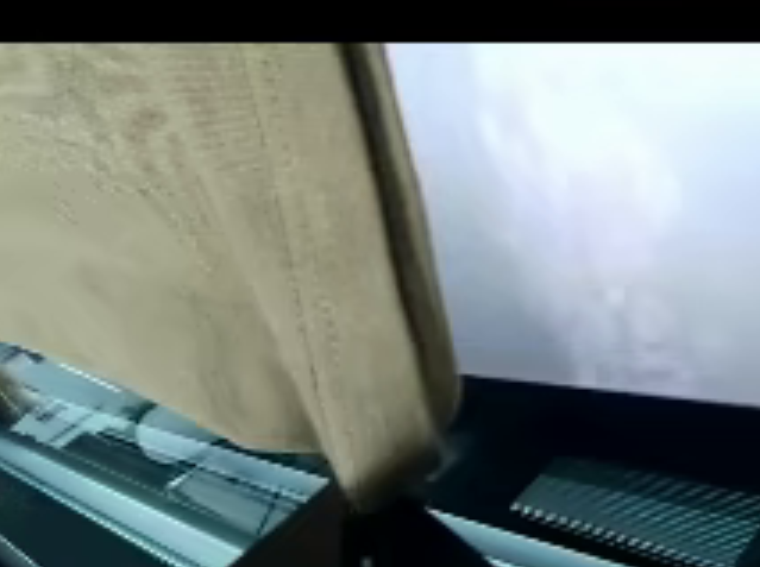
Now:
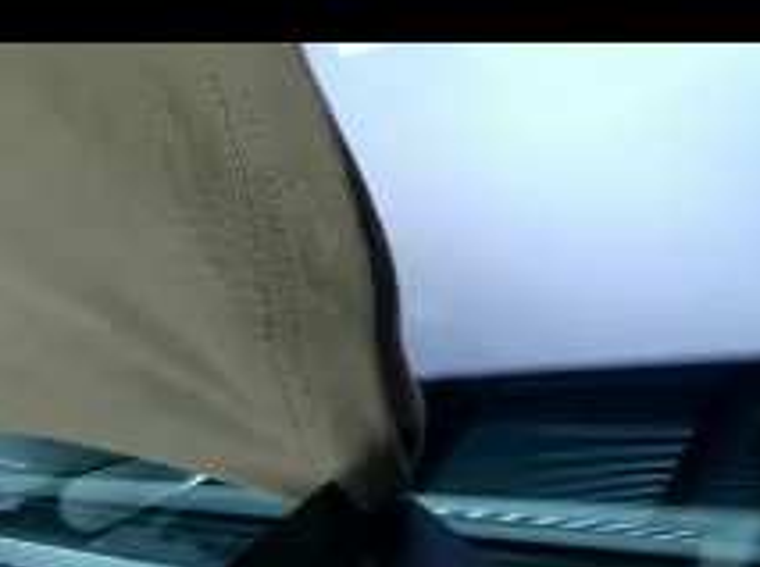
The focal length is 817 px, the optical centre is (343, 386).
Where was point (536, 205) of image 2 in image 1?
out of view
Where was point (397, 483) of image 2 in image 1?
on the gripper
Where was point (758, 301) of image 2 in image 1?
out of view
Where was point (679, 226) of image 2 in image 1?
out of view
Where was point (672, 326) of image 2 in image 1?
out of view
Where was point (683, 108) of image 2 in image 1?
out of view
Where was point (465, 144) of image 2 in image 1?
out of view
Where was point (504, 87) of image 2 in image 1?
out of view
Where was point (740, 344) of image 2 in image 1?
out of view
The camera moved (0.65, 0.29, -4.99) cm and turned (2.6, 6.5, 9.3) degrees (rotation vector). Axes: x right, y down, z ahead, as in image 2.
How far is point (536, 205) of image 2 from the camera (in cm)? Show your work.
Same point in image 1: out of view, so can't triangulate
Estimated depth ≈ 13.7 cm
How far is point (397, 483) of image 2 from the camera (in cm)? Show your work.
Same point in image 1: it moves with the camera, so can't triangulate
Estimated depth ≈ 15.7 cm
